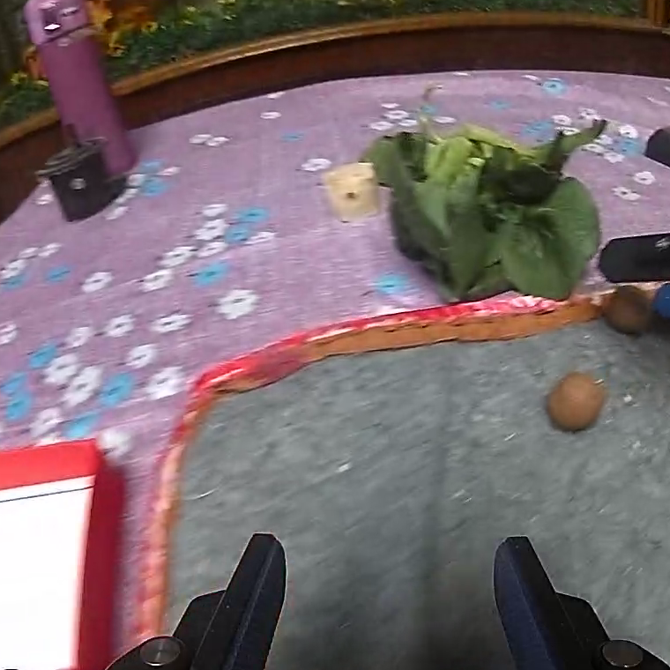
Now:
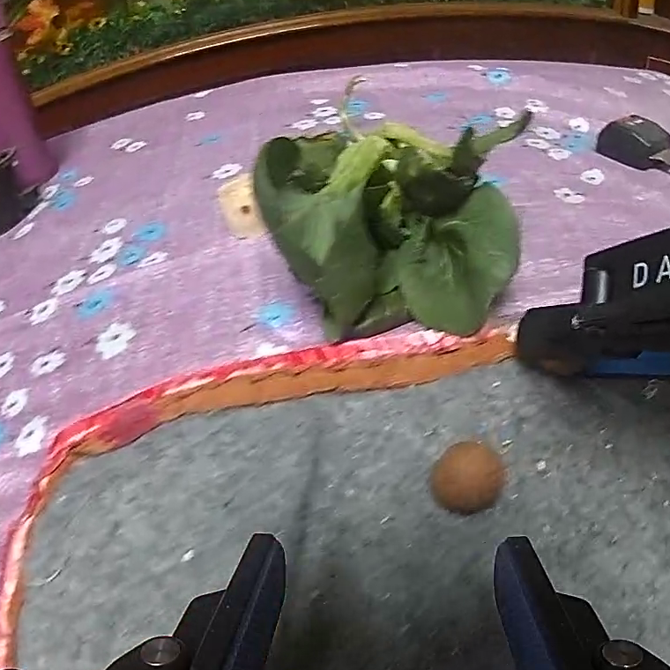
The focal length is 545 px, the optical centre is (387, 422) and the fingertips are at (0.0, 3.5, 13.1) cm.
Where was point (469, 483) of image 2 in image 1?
[578, 406]
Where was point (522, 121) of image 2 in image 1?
[598, 127]
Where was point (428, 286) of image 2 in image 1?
[524, 261]
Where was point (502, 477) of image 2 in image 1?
[600, 404]
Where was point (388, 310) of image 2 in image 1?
[491, 280]
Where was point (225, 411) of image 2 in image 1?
[366, 353]
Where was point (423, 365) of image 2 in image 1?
[527, 322]
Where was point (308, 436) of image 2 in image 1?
[442, 372]
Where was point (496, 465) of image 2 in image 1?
[596, 394]
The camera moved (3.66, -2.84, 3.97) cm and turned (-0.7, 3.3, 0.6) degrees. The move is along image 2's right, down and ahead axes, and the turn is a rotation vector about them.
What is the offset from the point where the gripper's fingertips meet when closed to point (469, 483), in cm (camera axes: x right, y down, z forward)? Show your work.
Match in image 1: (578, 406)
Lens distortion: small
With the camera's turn undone = (578, 406) rotated by (0.7, -3.3, -0.6) degrees = (543, 398)
Disparity in y = 398 − 483 = -85 px
Pixels from centre = 398 − 422 = -24 px
Depth = (focal length × move down − pixels from centre × move ahead) / disparity = (545 × (-2.84) − (-24) × 3.97) / (-85) = (-1547.8 − (-95.28)) / (-85) = -1452.52 / (-85) = 17.1 cm
Right of the camera = (x − centre x) × depth / focal length = (469 − 387) × 17.1 / 545 = 2.6 cm
Down from the camera = (y − centre y) × depth / focal length = (483 − 422) × 17.1 / 545 = 1.9 cm
From the fingertips = (right, down, depth) − fingertips = (2.6, 1.9, 17.1) − (0.0, 3.5, 13.1) = (2.6, -1.6, 4.0) cm
Between the fingers? no
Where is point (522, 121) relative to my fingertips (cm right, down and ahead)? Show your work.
Match in image 1: (598, 127)
Lens distortion: too large to triangulate
Depth ≈ 21.8 cm
Right of the camera ≈ 6.2 cm
Down from the camera ≈ -13.9 cm
From the fingertips = (right, down, depth) − fingertips = (6.2, -13.9, 21.8) − (0.0, 3.5, 13.1) = (6.2, -17.4, 8.7) cm
Between the fingers? no
